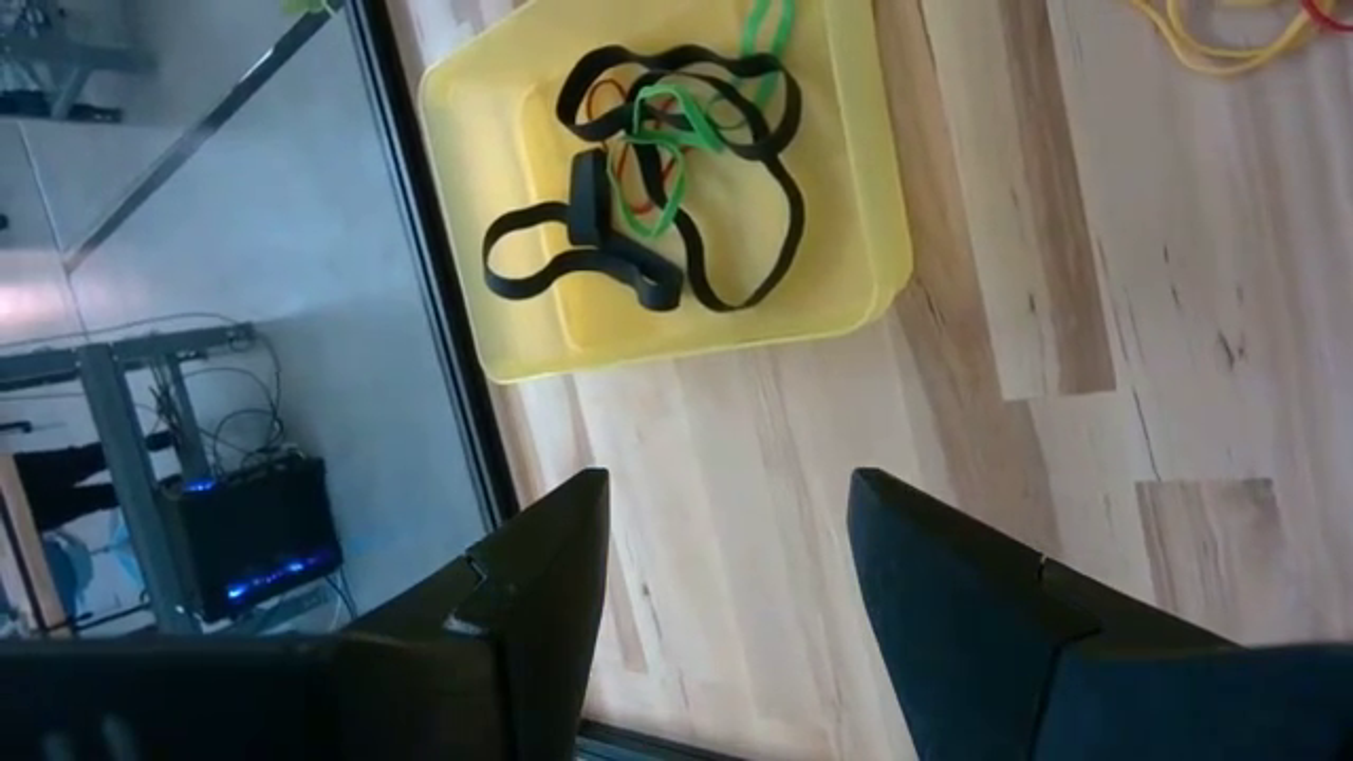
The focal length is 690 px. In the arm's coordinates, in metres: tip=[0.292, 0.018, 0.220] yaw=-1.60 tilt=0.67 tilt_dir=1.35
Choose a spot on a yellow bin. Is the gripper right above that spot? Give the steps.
Yellow bin: at (499, 144)
Going straight down, the gripper lands at: (1047, 331)
Gap right in the picture ≈ -0.325 m
Gap up in the picture ≈ 0.096 m
Picture right, in the arm's axes = (cos(yaw), sin(yaw)) = (cos(-1.60), sin(-1.60)) = (-0.029, -1.000)
Picture up, in the arm's axes = (-sin(yaw), cos(yaw)) = (1.000, -0.029)
Move = gap right * picture right + gap up * picture up = -0.325 * (-0.029, -1.000) + 0.096 * (1.000, -0.029) = (0.105, 0.322) m
Target = tip + move = (0.292, 0.018) + (0.105, 0.322) = (0.397, 0.340) m
Length of the move = sqrt(0.105^2 + 0.322^2) = 0.339 m
Lined up (within 0.02 m)? 0.339 >= 0.02, so no
